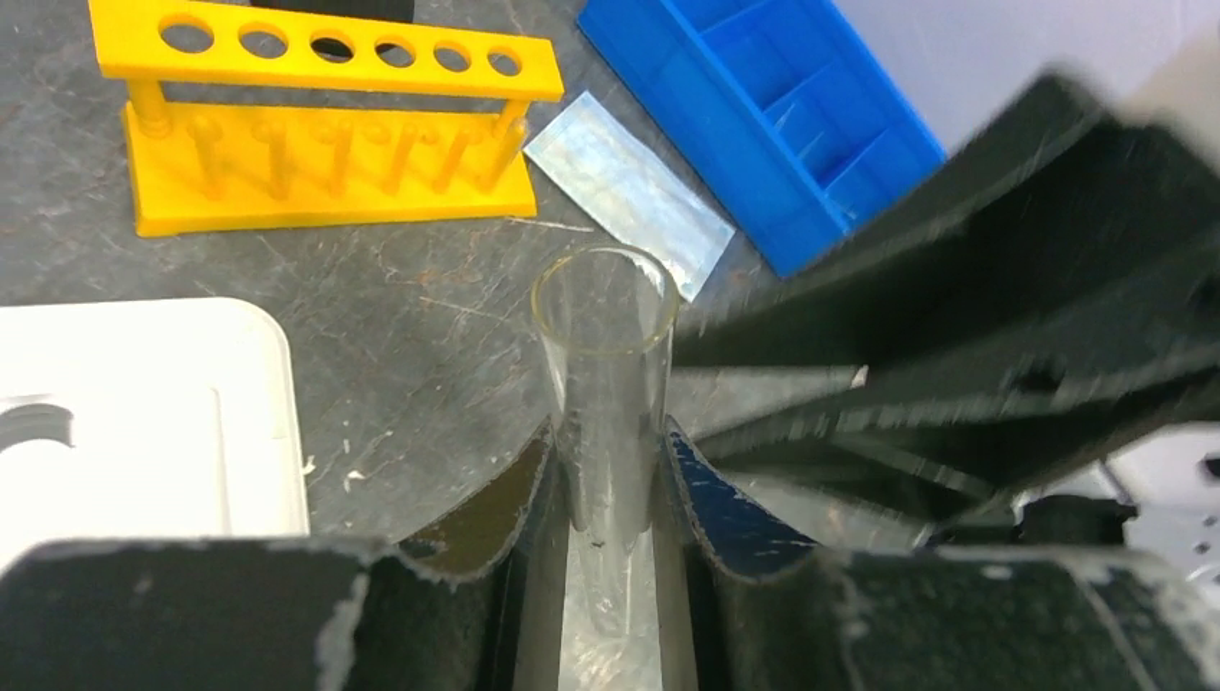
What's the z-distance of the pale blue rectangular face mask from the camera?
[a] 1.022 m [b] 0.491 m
[b]
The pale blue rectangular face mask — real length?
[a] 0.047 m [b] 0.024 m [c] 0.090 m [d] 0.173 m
[d]
